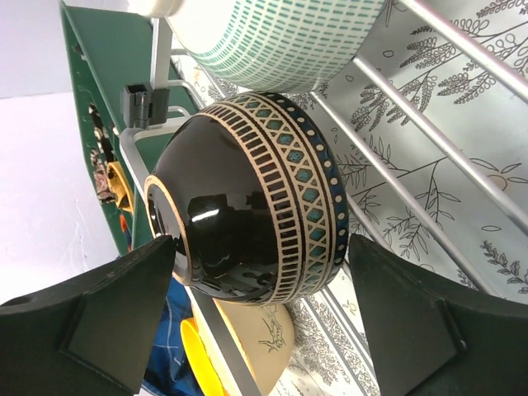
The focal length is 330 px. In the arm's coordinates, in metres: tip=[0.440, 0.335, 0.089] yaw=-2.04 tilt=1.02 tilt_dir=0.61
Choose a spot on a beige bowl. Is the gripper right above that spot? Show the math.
Beige bowl: pixel (261, 330)
Going straight down, the gripper lands at: (261, 243)
Offset right in the image ≈ -0.044 m
Offset up in the image ≈ -0.112 m
Image right, in the arm's axes = (cos(yaw), sin(yaw)) = (cos(-2.04), sin(-2.04)) = (-0.452, -0.892)
Image up, in the arm's axes = (-sin(yaw), cos(yaw)) = (0.892, -0.452)
Move = offset right × image right + offset up × image up = -0.044 × (-0.452, -0.892) + (-0.112) × (0.892, -0.452) = (-0.080, 0.090) m
Target = tip + move = (0.440, 0.335) + (-0.080, 0.090) = (0.360, 0.425) m
Length of the move = √((-0.080)² + 0.090²) = 0.120 m
Lined up (within 0.02 m)? 0.120 ≥ 0.02, so no
